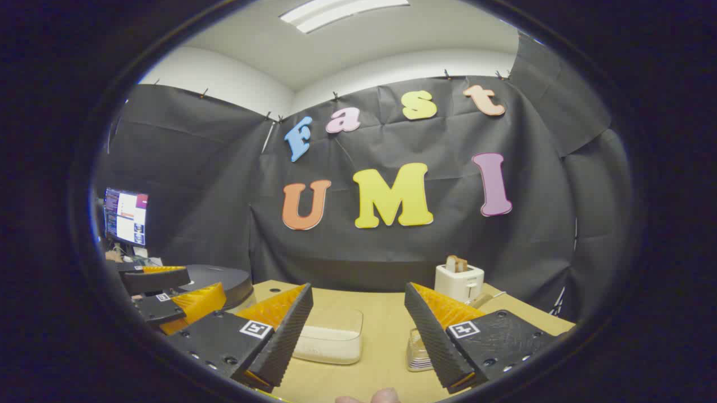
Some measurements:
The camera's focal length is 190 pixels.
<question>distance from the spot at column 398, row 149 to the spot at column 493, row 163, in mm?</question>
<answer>460</answer>
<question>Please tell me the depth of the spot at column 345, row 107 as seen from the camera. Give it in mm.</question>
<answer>1137</answer>
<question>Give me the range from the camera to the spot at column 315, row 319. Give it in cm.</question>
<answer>43.3</answer>
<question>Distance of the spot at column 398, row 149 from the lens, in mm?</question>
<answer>874</answer>
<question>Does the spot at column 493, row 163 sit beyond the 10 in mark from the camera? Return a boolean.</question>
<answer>True</answer>
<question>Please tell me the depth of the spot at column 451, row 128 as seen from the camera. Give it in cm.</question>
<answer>77.6</answer>
